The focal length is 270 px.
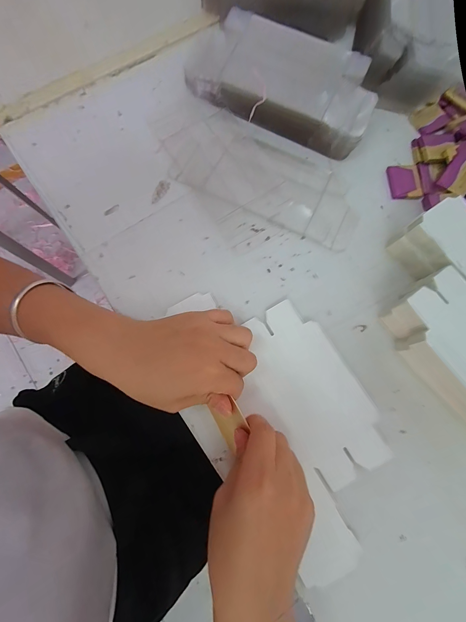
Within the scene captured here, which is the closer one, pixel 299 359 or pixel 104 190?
pixel 299 359

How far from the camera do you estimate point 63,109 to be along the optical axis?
1.014 feet

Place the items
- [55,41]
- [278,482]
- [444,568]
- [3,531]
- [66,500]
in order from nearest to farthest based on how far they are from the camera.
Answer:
[278,482] → [3,531] → [444,568] → [66,500] → [55,41]

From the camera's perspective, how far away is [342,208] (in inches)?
11.56

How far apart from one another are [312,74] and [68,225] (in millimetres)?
298

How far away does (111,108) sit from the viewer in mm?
310

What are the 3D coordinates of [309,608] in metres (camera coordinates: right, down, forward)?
(0.058, 0.227, 0.202)

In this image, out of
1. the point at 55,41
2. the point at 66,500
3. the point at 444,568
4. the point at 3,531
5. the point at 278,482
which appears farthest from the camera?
the point at 55,41

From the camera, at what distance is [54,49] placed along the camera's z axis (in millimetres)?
495

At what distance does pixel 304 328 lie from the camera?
254 mm

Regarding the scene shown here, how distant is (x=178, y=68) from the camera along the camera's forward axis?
32.7 cm

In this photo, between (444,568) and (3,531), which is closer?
(3,531)

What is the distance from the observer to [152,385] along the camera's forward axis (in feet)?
0.602

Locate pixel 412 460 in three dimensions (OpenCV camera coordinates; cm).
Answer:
(15.2, 12.8, 23.4)

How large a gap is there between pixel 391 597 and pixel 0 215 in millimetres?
1432

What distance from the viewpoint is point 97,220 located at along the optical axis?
276 millimetres

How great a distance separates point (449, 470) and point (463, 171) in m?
0.292

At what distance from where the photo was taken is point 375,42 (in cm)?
30.3

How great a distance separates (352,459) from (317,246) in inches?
7.81

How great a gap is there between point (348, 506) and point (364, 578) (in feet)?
0.155

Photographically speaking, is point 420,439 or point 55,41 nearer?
point 420,439

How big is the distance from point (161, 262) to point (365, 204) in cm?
22.5

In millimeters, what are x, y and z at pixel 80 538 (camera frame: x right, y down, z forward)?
(-140, 208, 236)
